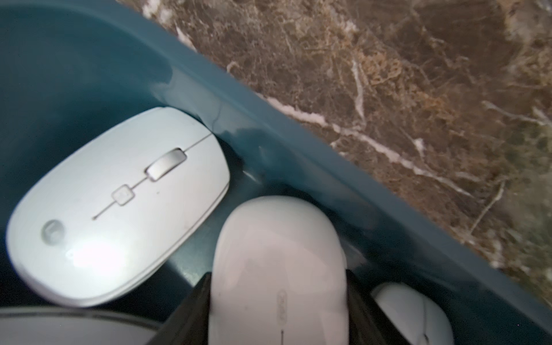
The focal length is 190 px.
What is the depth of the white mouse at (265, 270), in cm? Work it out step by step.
Physical size ≈ 5.3 cm
Edge pixels: (212, 270), (345, 270)
Apparent size = 345 - 212 = 133 px
Distance = focal length · physical size / apparent size = 190 · 5.3 / 133 = 7.6 cm
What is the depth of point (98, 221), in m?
0.076
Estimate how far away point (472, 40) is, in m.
0.129
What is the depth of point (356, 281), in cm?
8.3
